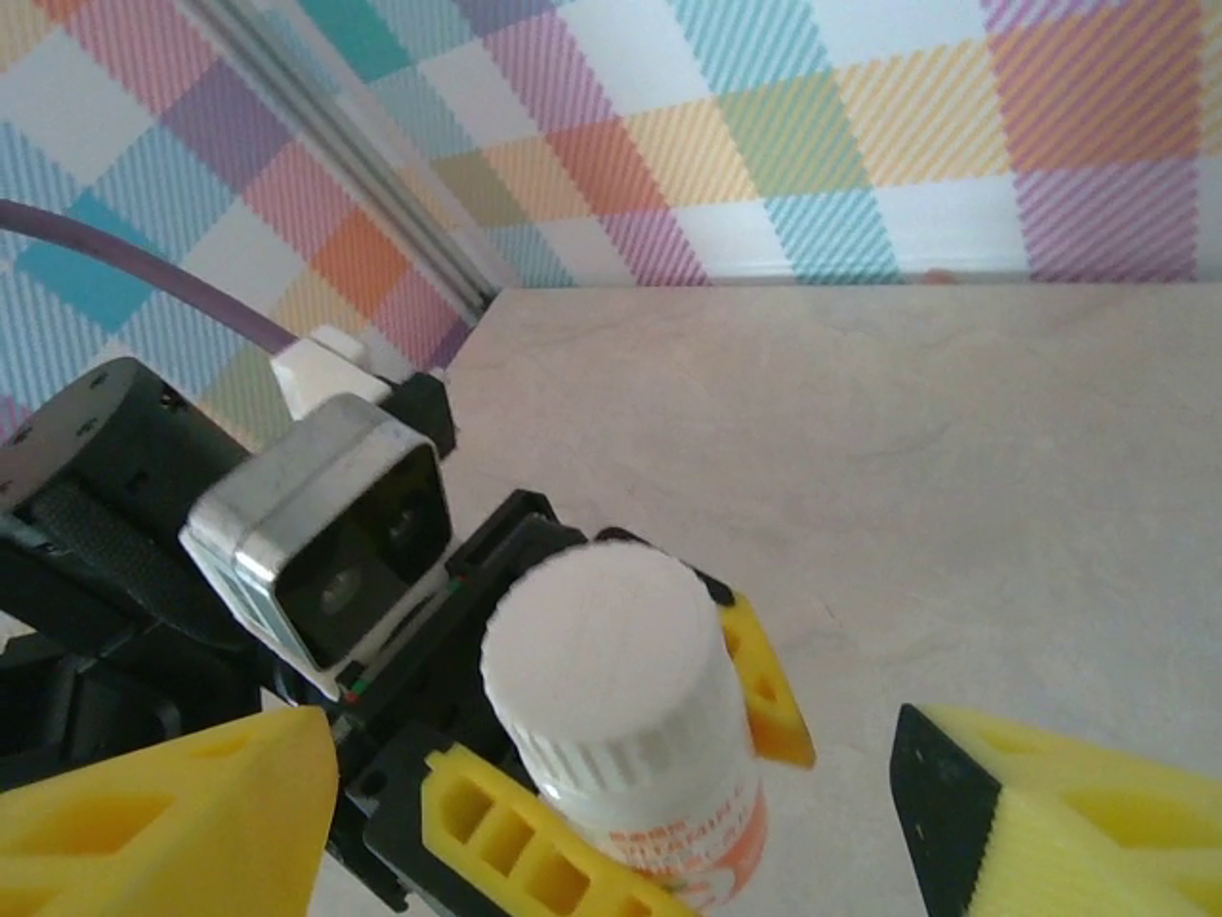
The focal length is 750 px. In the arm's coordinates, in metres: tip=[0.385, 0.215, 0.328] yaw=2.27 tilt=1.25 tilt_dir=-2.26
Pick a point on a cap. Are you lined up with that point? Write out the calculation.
Cap: pixel (608, 650)
Going straight down, the gripper lands: below the picture
Gap right in the picture ≈ -0.010 m
Gap up in the picture ≈ 0.023 m
Picture right, in the arm's axes = (cos(yaw), sin(yaw)) = (cos(2.27), sin(2.27)) = (-0.644, 0.765)
Picture up, in the arm's axes = (-sin(yaw), cos(yaw)) = (-0.765, -0.644)
Move = gap right × picture right + gap up × picture up = -0.010 × (-0.644, 0.765) + 0.023 × (-0.765, -0.644) = (-0.011, -0.022) m
New position = tip + move = (0.385, 0.215) + (-0.011, -0.022) = (0.374, 0.193) m
Length of the move = √((-0.011)² + (-0.022)²) = 0.025 m
Lined up (within 0.02 m)? 0.025 ≥ 0.02, so no
